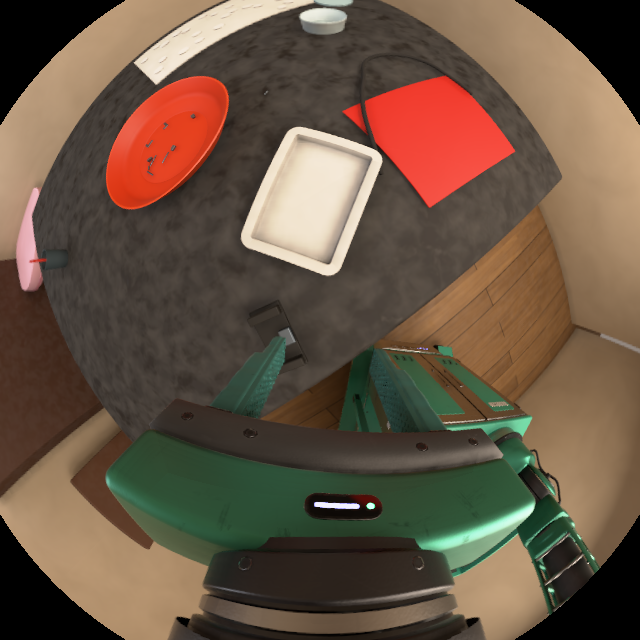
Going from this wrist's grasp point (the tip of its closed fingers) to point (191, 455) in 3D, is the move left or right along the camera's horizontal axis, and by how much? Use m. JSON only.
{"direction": "left", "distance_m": 0.044}

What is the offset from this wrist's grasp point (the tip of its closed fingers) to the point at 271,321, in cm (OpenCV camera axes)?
(-9.5, -3.0, 19.4)

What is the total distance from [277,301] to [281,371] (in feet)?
0.413

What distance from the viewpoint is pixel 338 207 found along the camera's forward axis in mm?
359

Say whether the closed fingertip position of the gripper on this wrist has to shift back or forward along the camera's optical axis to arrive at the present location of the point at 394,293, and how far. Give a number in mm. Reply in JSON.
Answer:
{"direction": "forward", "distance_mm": 187}

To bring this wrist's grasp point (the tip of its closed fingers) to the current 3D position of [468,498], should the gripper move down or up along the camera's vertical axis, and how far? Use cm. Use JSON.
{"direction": "down", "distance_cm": 1.7}

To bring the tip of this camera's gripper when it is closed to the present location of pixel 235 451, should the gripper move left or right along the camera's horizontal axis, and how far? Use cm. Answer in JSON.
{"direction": "left", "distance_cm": 3.3}

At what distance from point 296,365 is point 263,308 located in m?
0.117

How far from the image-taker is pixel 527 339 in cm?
114.1

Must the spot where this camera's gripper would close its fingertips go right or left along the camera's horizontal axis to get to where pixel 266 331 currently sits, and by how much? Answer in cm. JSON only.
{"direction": "left", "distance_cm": 10.6}

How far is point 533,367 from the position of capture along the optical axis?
119.0 centimetres

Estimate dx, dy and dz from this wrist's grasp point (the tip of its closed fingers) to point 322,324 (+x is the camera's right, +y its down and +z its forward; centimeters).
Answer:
(-0.4, -2.4, 20.3)

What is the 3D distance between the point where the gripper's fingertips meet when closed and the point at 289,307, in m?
0.215

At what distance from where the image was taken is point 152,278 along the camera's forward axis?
39.6 cm

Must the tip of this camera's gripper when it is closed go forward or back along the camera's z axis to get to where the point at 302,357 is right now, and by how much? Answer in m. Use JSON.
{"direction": "forward", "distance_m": 0.193}

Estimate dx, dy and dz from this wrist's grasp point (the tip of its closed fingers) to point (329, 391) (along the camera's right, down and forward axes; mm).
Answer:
(46, 373, 1031)

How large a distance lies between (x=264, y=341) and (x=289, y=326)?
58 millimetres

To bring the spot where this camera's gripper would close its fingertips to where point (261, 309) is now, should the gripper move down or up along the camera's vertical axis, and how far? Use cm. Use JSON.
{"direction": "up", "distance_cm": 5.1}

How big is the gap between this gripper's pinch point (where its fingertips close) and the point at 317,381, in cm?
24.9

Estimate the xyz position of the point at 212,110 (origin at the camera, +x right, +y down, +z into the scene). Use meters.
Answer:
(-0.230, -0.449, 0.294)
